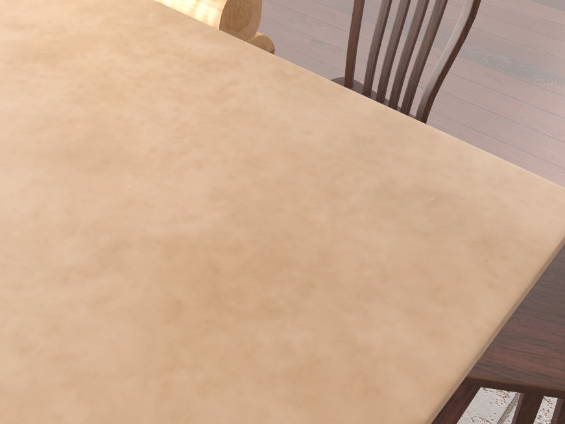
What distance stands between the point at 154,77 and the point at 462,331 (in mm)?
654

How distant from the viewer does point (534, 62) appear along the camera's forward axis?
333 cm

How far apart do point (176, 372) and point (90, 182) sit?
329mm

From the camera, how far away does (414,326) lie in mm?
615

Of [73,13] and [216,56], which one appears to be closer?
[216,56]

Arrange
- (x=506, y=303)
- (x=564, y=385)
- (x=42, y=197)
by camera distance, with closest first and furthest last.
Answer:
(x=506, y=303), (x=42, y=197), (x=564, y=385)

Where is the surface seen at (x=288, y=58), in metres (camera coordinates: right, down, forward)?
(0.04, -0.92, 3.43)

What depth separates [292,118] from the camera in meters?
0.88

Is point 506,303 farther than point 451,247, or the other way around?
point 451,247

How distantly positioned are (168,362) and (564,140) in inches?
108

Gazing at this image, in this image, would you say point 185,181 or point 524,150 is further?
point 524,150

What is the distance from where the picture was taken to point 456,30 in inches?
52.3

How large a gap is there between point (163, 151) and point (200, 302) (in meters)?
0.28

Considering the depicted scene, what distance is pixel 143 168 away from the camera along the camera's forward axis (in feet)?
2.66

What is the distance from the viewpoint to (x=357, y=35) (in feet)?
5.16

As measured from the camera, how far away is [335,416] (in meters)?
0.55

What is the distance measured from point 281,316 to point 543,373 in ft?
2.04

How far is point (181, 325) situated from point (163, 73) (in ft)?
1.70

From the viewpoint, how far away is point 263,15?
3824 mm

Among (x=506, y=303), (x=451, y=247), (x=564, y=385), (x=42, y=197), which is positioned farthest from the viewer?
(x=564, y=385)

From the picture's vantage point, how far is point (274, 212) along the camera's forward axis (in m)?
0.74

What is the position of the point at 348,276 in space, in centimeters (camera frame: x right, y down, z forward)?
(8, 7, 66)

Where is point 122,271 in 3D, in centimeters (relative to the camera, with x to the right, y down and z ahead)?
(-19, 7, 68)
